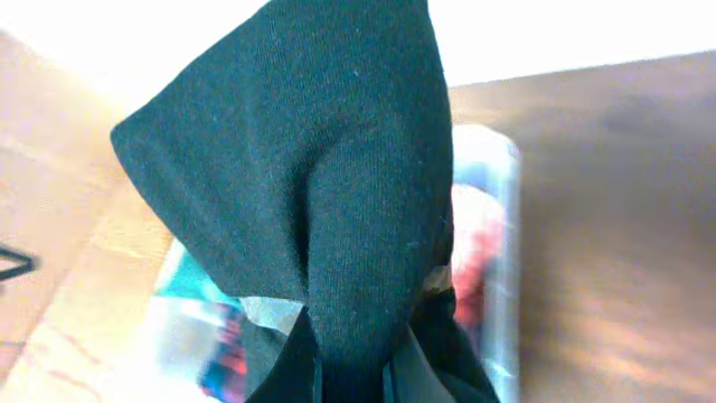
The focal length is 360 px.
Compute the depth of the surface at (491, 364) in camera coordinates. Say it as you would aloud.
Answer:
Twenty-three centimetres
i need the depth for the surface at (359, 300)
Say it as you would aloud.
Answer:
Seven centimetres
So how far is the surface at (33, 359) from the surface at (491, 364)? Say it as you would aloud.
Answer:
Ninety-six centimetres
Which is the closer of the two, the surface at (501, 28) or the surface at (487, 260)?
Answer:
The surface at (487, 260)
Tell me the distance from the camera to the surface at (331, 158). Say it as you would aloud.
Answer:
Eight centimetres
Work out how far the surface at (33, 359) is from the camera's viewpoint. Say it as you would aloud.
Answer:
Seventy-six centimetres
